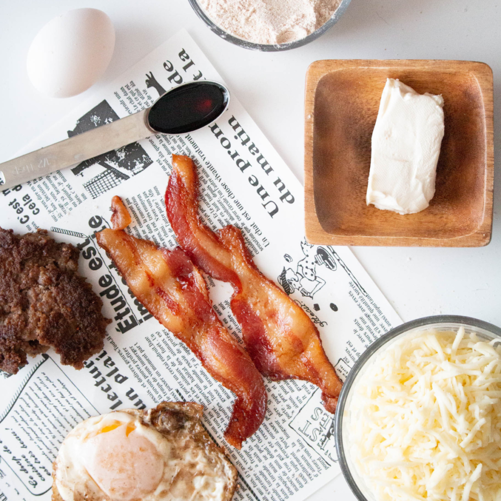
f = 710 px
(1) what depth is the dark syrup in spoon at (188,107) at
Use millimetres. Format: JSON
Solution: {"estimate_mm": 414}
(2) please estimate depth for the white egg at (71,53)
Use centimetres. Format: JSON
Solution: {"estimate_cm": 39.3}
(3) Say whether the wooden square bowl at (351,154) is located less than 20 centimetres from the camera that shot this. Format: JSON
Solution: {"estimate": false}
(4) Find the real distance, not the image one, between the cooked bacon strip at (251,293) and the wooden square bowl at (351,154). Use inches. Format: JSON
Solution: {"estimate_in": 3.9}
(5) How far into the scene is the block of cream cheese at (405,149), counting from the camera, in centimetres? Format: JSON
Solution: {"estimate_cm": 37.5}
